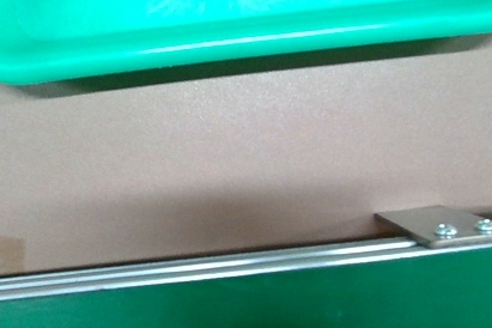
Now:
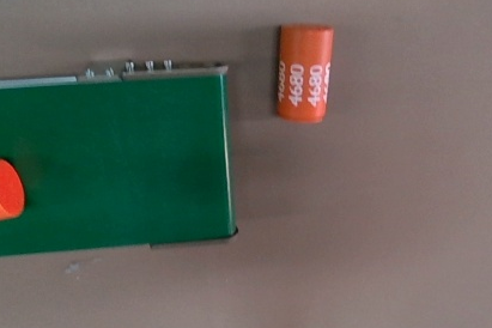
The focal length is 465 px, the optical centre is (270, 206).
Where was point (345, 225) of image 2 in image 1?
out of view
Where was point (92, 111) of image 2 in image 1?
[456, 313]
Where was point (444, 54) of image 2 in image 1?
out of view
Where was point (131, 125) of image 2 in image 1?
out of view
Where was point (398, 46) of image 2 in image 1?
out of view
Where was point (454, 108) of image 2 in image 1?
out of view
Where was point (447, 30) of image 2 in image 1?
out of view
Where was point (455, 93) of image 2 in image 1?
out of view
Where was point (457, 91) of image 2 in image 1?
out of view
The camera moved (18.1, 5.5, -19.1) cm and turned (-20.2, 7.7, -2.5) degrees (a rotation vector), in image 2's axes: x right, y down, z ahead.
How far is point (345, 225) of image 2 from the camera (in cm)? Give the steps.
Same point in image 1: out of view, so can't triangulate
Depth ≈ 52.6 cm
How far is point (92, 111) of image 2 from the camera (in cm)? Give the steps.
Same point in image 1: (456, 313)
Lens distortion: small
Corrected for the turn = (456, 313) rotated by (20.2, -7.7, 2.5) degrees = (382, 152)
Disparity in x = 382 − 92 = 290 px
Pixels from centre = 382 − 270 = 112 px
Depth = (focal length × move right − pixels from centre × move ahead) ÷ disparity = (465 × 18.1 − 112 × (-19.1)) ÷ 290 = (8416.5 − (-2139.2)) ÷ 290 = 10555.7 ÷ 290 = 36.4 cm
